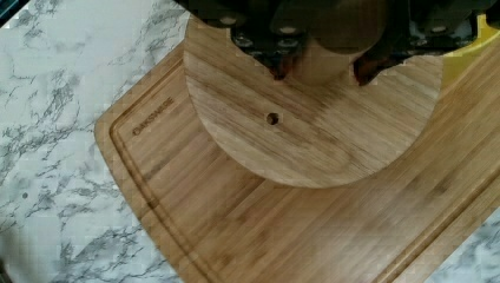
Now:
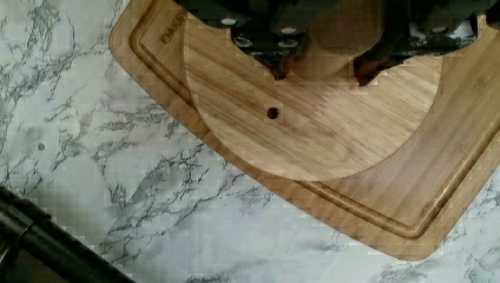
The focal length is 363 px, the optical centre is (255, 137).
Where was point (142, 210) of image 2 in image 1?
[80, 271]
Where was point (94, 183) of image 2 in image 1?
[52, 236]
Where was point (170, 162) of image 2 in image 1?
[114, 233]
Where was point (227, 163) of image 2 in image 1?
[157, 248]
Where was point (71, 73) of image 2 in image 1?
[66, 142]
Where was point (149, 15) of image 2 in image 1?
[130, 111]
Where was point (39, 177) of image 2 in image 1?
[14, 220]
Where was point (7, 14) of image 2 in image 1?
[38, 89]
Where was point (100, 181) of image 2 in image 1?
[57, 235]
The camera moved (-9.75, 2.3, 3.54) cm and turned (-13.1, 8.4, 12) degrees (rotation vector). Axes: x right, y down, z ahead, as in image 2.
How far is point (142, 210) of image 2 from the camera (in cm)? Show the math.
In image 1: (80, 271)
Lens distortion: small
Without the rotation = (80, 271) rotated by (13.1, -8.4, -12) degrees = (49, 228)
Shift in x = 49 - 142 = -93 px
Pixels from centre = 49 - 255 = -206 px
Depth = (focal length * move right - pixels from centre * move ahead) / shift = (363 * (-9.75) - (-206) * 3.54) / (-93) = (-3539.25 - (-729.24)) / (-93) = -2810.01 / (-93) = 30.2 cm
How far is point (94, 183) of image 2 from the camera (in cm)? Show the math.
In image 1: (52, 236)
Lens distortion: small
Without the rotation = (52, 236) rotated by (13.1, -8.4, -12) degrees = (7, 203)
Shift in x = 7 - 94 = -87 px
Pixels from centre = 7 - 255 = -248 px
Depth = (focal length * move right - pixels from centre * move ahead) / shift = (363 * (-9.75) - (-248) * 3.54) / (-87) = (-3539.25 - (-877.92)) / (-87) = -2661.33 / (-87) = 30.6 cm
